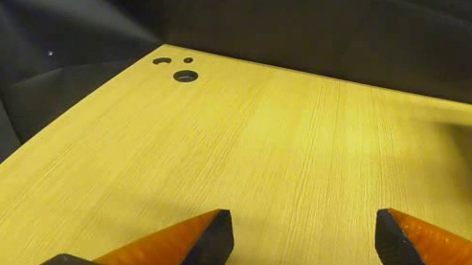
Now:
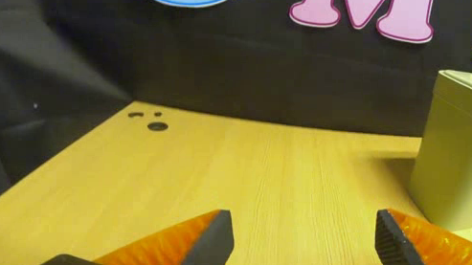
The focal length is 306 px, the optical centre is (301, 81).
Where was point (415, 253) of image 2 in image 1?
on the gripper
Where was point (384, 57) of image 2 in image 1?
[470, 10]
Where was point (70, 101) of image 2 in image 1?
[88, 47]
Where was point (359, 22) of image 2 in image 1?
out of view
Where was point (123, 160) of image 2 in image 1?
[137, 122]
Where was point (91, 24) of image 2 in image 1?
out of view
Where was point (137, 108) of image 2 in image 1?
[165, 53]
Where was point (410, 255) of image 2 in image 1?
on the gripper
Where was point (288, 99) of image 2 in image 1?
[347, 50]
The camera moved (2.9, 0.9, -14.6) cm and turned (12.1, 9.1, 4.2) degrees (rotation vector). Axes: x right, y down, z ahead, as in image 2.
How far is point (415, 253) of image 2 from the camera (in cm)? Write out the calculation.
Same point in image 1: it moves with the camera, so can't triangulate
Estimated depth ≈ 10.1 cm
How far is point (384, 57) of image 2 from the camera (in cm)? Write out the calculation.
Same point in image 1: (470, 10)
Lens distortion: too large to triangulate
Estimated depth ≈ 75.1 cm
